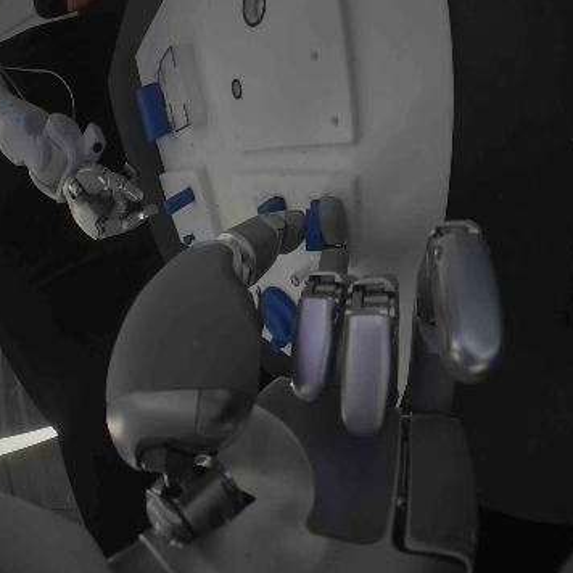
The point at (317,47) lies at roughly 8.5 centimetres from the camera.
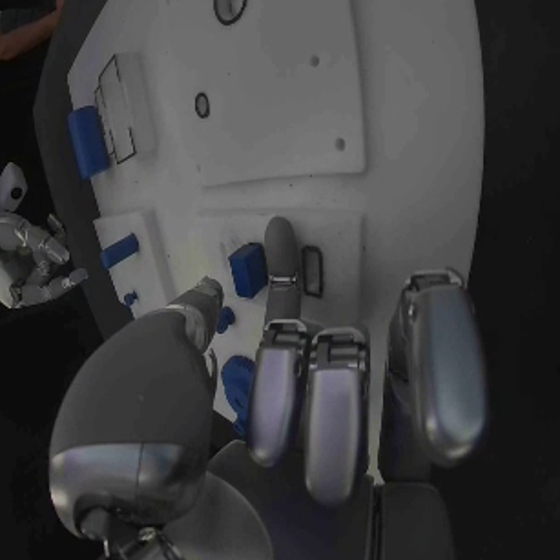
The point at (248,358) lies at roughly 21.2 centimetres from the camera.
